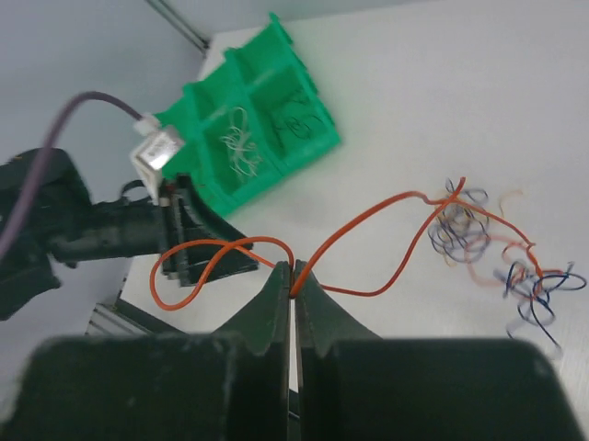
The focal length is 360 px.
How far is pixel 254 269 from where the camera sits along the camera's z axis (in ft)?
1.32

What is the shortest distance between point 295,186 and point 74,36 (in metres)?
0.55

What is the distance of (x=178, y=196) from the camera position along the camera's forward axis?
35.6 centimetres

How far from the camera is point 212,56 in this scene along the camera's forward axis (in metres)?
0.90

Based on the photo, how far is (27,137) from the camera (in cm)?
68.5

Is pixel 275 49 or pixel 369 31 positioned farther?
pixel 275 49

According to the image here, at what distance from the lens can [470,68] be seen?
55.7 centimetres

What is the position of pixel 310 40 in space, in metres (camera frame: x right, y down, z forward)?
(0.031, -0.384, 0.742)

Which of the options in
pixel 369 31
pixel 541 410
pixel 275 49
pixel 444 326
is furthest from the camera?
pixel 275 49

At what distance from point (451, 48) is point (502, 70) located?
9.4 centimetres

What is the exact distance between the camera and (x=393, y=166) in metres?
0.58

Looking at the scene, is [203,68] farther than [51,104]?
Yes

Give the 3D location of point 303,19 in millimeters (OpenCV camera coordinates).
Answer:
(16, -445, 771)

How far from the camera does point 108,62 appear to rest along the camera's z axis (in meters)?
0.78

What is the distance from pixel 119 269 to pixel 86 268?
0.08 m

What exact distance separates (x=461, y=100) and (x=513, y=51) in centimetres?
9.8

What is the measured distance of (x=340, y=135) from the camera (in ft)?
2.11

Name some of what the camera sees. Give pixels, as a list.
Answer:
- orange wire [352,223]
- purple cable [62,118]
